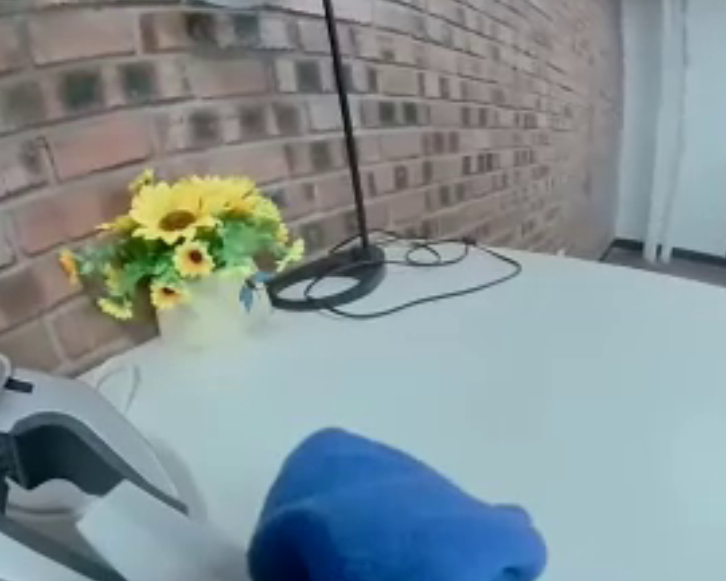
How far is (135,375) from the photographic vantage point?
377 millimetres

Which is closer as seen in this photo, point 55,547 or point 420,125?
point 55,547

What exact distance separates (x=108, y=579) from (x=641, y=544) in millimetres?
252

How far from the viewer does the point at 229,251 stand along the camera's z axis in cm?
36.2

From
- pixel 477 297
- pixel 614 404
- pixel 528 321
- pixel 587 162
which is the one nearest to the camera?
pixel 614 404

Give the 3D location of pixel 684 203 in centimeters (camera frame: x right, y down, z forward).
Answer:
(244.5, -79.5, 271.9)

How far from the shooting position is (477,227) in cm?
112.3

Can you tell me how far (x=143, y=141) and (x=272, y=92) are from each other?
0.672 ft

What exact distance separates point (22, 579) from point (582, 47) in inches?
96.67

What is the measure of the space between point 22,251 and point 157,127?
20.3cm

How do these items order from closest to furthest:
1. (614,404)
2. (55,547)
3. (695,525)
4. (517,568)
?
(517,568) → (55,547) → (695,525) → (614,404)

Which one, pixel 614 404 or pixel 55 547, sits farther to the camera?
pixel 614 404

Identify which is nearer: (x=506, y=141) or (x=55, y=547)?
(x=55, y=547)

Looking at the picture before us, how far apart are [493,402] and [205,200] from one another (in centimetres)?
31.7

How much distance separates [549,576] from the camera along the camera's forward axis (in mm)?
143

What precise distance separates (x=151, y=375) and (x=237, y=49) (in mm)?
428

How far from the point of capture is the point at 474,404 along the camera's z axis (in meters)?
0.28

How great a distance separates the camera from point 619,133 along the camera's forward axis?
289.1 cm

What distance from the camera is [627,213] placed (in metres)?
3.10

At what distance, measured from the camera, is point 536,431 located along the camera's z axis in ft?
0.79

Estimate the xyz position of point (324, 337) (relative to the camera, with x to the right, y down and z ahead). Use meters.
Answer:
(-0.039, 0.046, 0.406)

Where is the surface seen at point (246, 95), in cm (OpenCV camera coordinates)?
(-15.4, -26.6, 53.5)

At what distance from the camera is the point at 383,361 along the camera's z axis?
1.142 feet
